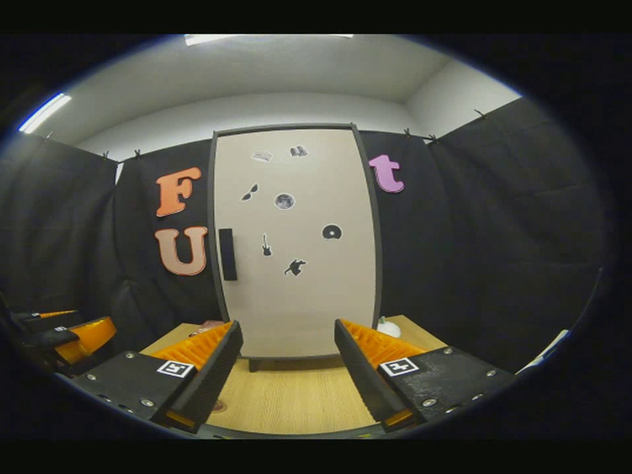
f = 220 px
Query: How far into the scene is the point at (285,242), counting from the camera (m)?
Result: It's 0.432 meters away.
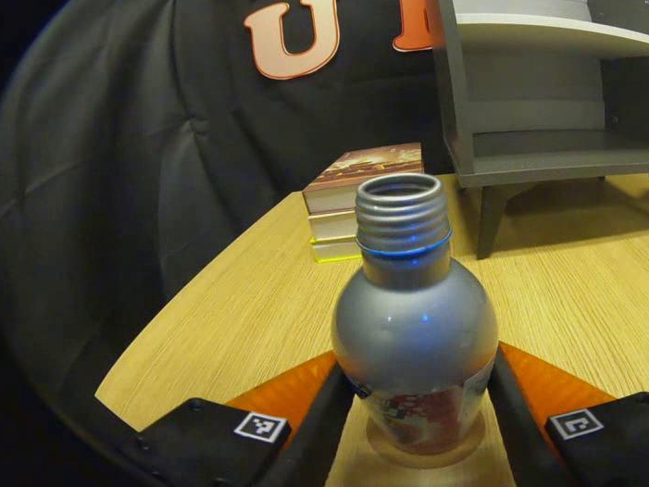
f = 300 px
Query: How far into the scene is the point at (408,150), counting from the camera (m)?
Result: It's 0.483 meters away.
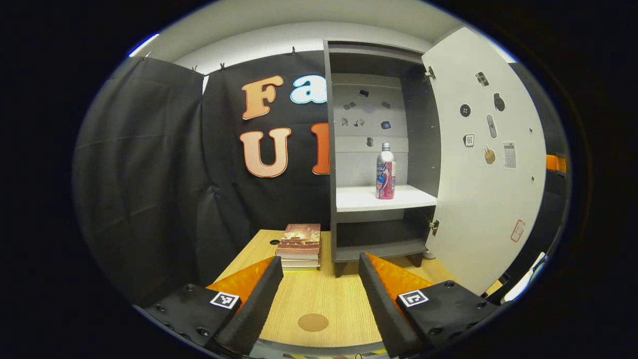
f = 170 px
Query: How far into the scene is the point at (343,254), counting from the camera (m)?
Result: It's 0.494 meters away.
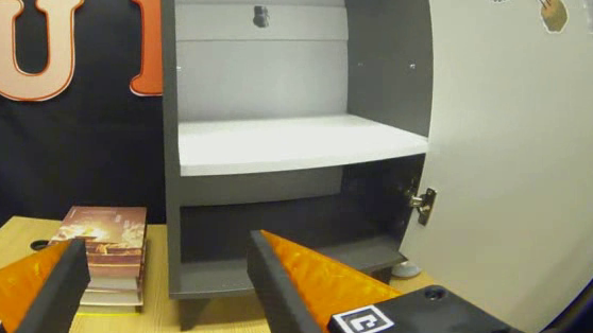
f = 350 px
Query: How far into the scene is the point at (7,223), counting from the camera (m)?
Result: It's 0.685 meters away.
